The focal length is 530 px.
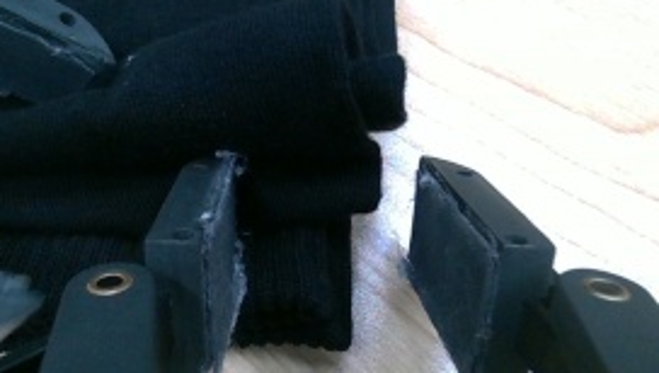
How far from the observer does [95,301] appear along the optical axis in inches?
2.35

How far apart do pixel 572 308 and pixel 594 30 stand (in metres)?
0.111

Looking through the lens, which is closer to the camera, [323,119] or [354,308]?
[323,119]

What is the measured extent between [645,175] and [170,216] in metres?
0.110

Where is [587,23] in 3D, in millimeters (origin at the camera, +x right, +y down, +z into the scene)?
(71, -45, 151)

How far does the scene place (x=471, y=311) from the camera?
0.251ft

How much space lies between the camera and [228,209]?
8.5 cm

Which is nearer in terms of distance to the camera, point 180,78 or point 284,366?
point 180,78

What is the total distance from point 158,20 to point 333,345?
0.255ft

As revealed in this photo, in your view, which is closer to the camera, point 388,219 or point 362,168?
point 362,168

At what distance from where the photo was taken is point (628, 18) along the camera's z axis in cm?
15.2

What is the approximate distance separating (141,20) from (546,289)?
0.311 feet

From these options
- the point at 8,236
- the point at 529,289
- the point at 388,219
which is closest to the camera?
the point at 529,289

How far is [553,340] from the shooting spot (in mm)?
67

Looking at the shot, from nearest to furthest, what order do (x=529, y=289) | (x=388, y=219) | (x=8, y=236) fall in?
(x=529, y=289) < (x=8, y=236) < (x=388, y=219)

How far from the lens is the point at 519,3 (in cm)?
15.4

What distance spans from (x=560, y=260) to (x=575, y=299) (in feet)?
0.179

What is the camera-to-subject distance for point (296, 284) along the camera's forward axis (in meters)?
0.091

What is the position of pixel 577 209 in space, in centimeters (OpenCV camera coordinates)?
(5.5, 0.5, 12.3)

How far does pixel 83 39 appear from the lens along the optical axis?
0.088 metres

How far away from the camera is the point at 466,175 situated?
9.0cm

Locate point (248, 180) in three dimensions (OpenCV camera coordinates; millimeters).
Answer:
(-15, -1, 95)

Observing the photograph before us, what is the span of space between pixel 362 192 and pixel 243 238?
0.023 metres
